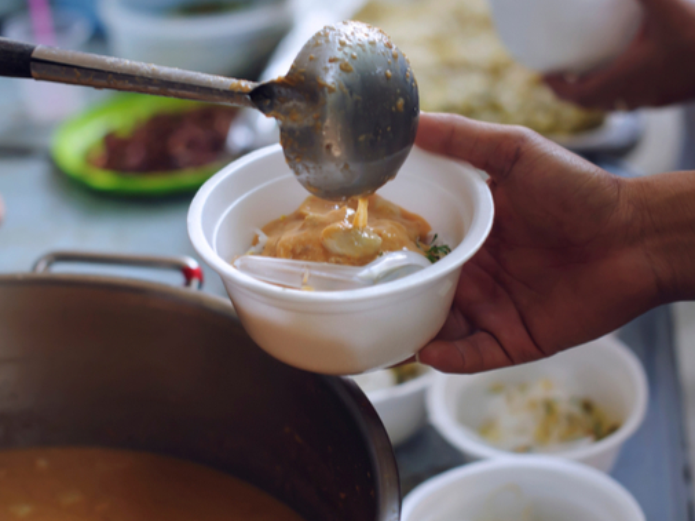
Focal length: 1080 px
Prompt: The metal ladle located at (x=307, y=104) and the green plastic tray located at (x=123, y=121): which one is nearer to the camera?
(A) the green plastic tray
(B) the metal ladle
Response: (B)

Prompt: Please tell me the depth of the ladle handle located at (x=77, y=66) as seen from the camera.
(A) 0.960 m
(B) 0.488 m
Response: (B)

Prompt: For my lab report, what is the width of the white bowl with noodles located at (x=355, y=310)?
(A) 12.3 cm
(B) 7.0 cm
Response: (A)

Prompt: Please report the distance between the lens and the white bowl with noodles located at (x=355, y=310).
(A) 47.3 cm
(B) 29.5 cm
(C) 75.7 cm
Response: (A)

